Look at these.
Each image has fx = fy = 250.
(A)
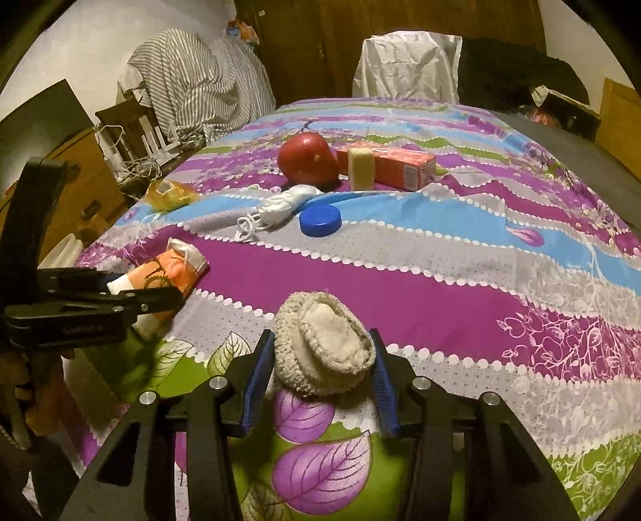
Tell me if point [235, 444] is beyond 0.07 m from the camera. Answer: Yes
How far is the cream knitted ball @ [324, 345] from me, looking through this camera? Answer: Approximately 0.097 m
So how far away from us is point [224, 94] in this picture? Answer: Approximately 1.142 m
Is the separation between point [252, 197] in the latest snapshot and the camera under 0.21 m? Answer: No
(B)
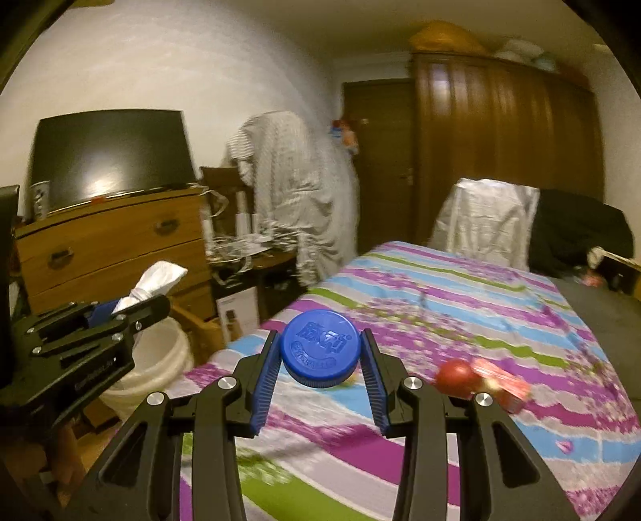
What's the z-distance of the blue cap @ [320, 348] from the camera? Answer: Approximately 0.106 m
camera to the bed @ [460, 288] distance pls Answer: Approximately 0.741 m
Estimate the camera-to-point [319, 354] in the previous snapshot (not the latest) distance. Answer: Approximately 0.094 m
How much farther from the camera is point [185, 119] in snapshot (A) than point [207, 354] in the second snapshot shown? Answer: 0.559 m
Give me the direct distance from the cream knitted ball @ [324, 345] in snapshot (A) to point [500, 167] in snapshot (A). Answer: Approximately 0.408 m
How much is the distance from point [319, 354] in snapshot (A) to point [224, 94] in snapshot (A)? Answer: Approximately 1.669 m
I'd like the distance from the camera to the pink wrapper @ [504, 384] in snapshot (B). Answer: Approximately 0.300 m
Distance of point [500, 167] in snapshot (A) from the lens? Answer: Approximately 0.296 m
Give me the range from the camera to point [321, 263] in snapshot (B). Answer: Approximately 1.536 m
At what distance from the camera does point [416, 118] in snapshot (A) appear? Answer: Approximately 0.537 m
